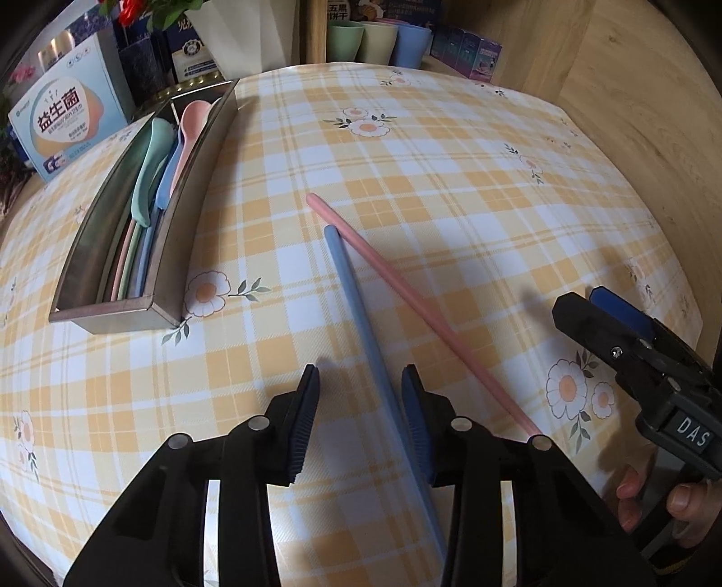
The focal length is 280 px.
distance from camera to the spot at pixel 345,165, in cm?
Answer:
20cm
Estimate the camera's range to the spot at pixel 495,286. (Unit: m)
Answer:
0.16m
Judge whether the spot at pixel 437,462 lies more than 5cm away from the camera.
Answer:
Yep
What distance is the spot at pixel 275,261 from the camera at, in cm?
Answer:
16cm
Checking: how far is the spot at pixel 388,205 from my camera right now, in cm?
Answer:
18cm
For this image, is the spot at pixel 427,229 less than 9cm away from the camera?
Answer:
Nope
